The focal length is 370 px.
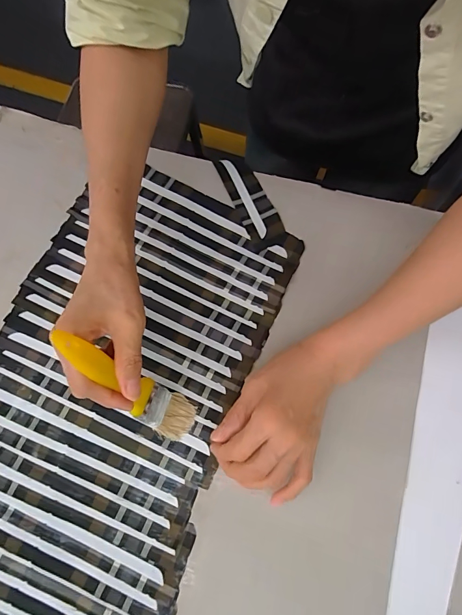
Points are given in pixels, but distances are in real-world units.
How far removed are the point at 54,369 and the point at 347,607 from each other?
34.6 centimetres

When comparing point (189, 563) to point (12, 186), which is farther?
point (12, 186)

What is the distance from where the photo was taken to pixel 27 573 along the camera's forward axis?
13.08 inches

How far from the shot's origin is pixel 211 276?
41.2cm

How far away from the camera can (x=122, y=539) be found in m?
0.342

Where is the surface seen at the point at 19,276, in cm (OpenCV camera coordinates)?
(-23.5, -3.4, 41.5)

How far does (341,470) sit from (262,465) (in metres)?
0.094

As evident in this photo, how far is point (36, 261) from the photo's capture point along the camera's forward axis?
422 millimetres

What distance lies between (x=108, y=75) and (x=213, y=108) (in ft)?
2.668

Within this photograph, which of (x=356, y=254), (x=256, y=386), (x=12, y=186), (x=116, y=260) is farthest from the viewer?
(x=12, y=186)

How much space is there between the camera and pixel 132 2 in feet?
0.986

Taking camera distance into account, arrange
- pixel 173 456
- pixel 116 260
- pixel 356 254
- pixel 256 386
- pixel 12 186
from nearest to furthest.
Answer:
pixel 116 260 → pixel 256 386 → pixel 173 456 → pixel 356 254 → pixel 12 186

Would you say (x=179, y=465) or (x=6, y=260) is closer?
(x=179, y=465)

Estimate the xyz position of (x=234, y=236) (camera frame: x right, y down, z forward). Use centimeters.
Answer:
(0.4, -8.0, 42.4)

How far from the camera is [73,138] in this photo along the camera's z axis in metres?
0.463

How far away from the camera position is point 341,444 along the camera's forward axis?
1.190ft

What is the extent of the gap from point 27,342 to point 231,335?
0.709 ft

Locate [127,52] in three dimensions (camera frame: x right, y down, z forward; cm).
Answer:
(-8.9, -22.0, 32.2)

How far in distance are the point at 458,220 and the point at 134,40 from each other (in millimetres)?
299

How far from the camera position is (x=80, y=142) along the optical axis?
1.502 feet

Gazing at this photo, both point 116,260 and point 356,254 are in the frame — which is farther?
point 356,254

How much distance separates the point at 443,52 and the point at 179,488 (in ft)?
1.352

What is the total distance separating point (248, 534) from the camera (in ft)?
1.131
